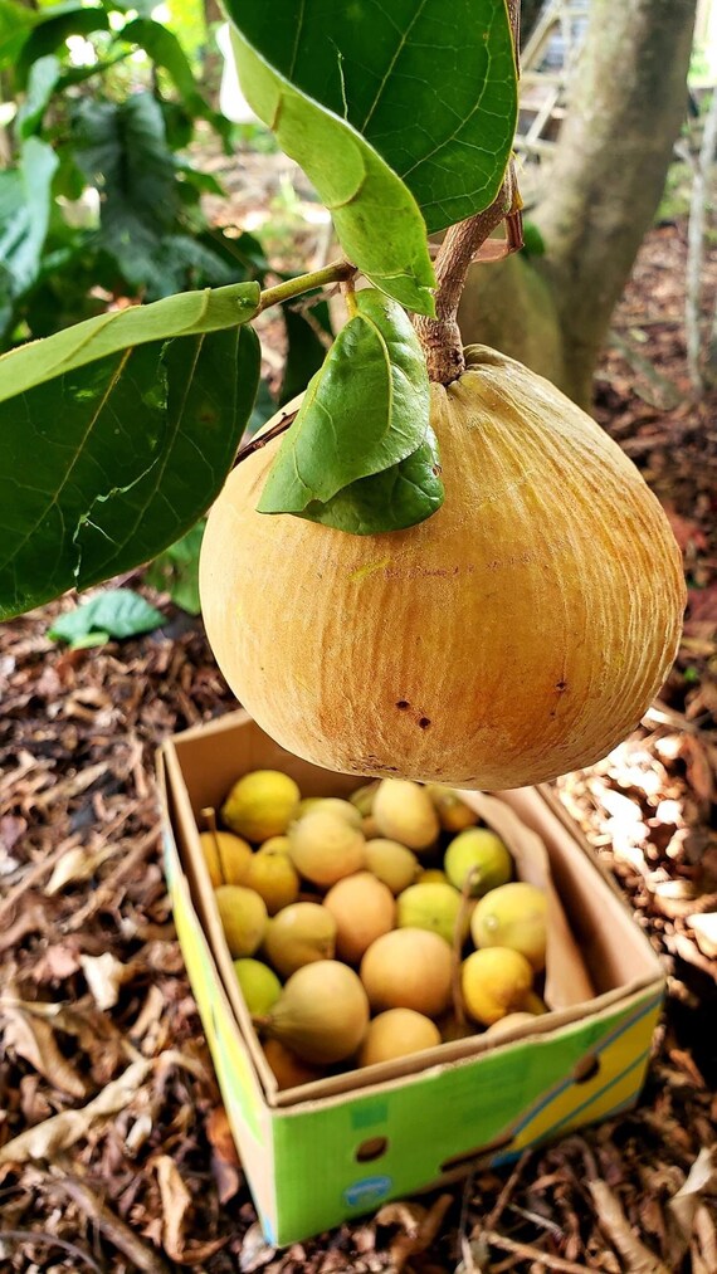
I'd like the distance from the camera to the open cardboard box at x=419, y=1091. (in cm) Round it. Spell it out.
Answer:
one hundred thirteen centimetres
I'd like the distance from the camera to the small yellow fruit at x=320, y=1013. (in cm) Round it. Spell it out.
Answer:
one hundred twenty-two centimetres
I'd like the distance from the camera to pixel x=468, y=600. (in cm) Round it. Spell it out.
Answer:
sixty-seven centimetres
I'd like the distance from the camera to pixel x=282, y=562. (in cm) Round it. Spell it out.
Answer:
sixty-nine centimetres
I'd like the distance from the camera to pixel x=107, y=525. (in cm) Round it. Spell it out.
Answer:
seventy centimetres
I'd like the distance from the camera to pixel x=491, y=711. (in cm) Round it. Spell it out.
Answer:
sixty-nine centimetres
